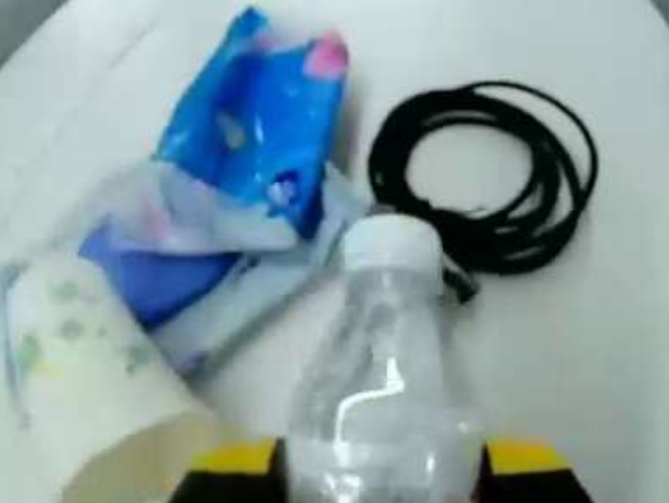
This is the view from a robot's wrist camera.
Query: Checking: how far is the crumpled blue plastic bag located at (237, 172) from the paper cup located at (88, 400)?
A. 2in
B. 1in
C. 4in
D. 7in
Result: C.
Query: Guess how far the crumpled blue plastic bag located at (237, 172) is from the lens.
A. 2in
B. 6in
C. 3in
Result: B.
Query: How far does the camera sit from the white bench located at (622, 330)?
A. 5in
B. 3in
Result: A.
